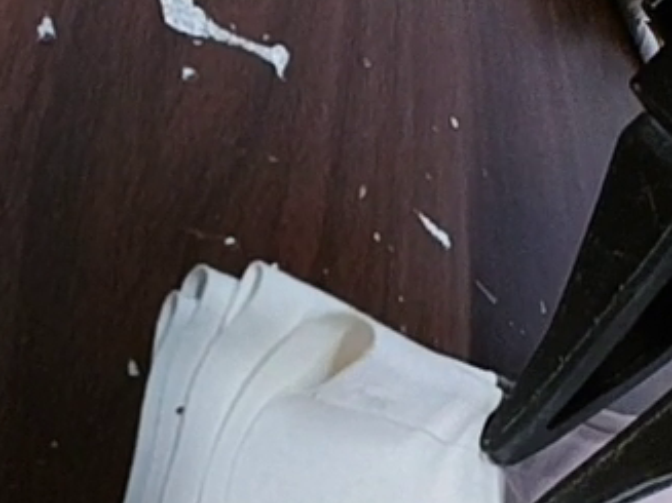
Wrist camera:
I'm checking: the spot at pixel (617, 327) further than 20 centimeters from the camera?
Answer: nope
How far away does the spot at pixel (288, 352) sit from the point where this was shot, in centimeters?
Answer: It's about 11.2 centimeters away.
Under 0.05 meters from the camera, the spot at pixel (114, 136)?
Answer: nope
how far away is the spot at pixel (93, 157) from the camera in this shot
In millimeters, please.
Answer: Around 105 millimeters.
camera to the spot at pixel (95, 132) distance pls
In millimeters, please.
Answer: Somewhere near 106 millimeters.
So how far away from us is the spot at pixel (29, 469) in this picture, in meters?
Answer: Looks like 0.085 meters.
